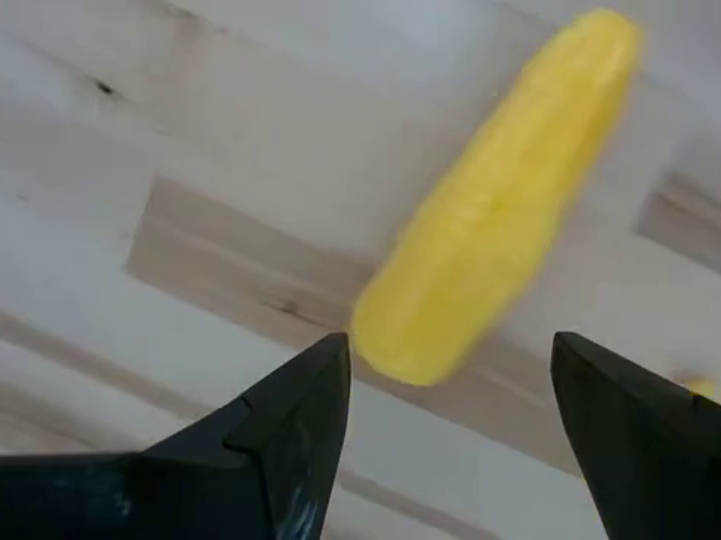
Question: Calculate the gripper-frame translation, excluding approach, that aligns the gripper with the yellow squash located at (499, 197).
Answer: Right by 1.5 cm, then up by 2.8 cm

